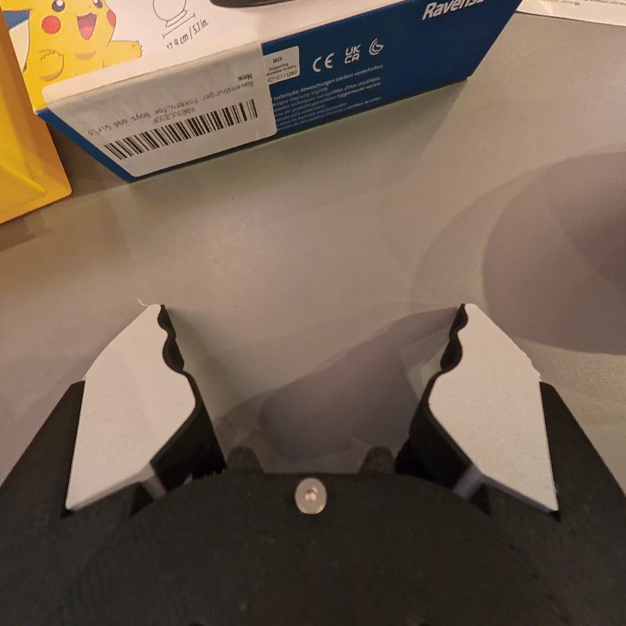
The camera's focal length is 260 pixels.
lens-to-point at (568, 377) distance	129 mm
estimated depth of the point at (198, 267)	134 mm
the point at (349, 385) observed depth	130 mm
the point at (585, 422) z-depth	127 mm
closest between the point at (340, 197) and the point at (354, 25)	the point at (354, 25)
